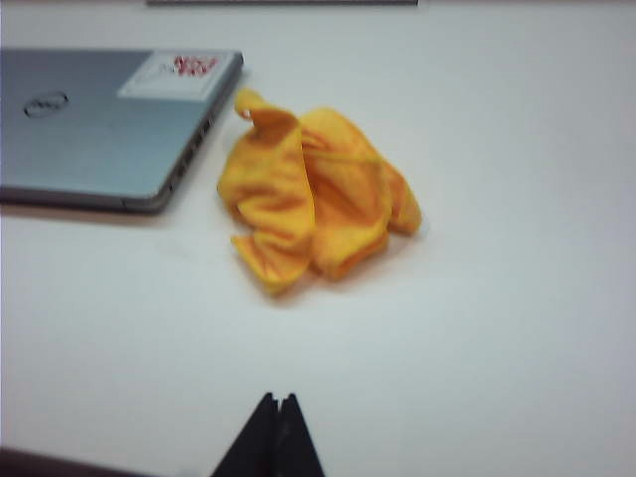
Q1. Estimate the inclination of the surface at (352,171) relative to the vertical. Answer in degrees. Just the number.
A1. 48

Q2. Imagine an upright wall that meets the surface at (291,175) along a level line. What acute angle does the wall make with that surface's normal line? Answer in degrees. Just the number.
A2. 20

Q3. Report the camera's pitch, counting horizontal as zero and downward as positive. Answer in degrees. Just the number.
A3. 48

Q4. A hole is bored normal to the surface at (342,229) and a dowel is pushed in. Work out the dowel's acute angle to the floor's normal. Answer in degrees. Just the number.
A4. 10

